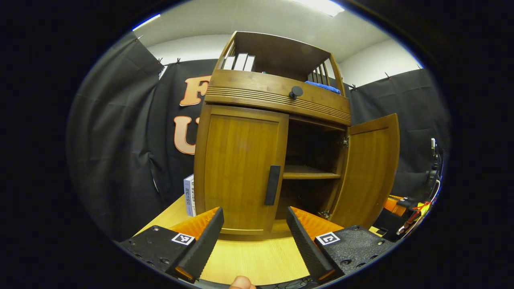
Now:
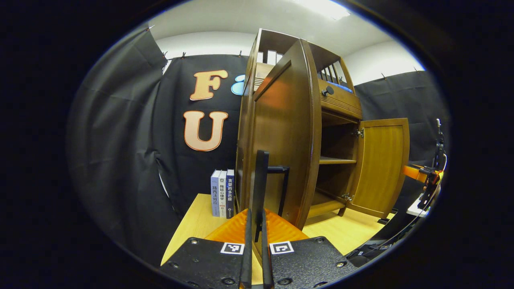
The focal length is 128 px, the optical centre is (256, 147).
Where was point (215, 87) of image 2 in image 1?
[203, 93]
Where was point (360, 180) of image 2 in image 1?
[341, 199]
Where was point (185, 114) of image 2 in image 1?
[175, 119]
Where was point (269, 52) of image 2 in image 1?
[240, 55]
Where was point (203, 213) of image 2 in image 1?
[180, 212]
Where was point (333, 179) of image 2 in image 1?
[314, 195]
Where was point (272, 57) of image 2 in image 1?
[242, 59]
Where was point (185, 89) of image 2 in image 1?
[177, 94]
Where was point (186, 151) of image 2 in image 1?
[176, 153]
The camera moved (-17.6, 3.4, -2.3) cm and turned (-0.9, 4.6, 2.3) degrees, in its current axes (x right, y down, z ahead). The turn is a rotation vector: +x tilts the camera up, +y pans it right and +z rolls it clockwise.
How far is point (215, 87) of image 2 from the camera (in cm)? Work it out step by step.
In image 1: (203, 93)
Lens distortion: too large to triangulate
Estimated depth ≈ 79.4 cm
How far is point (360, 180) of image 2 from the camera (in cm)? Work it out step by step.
In image 1: (341, 199)
Lens distortion: too large to triangulate
Estimated depth ≈ 43.6 cm
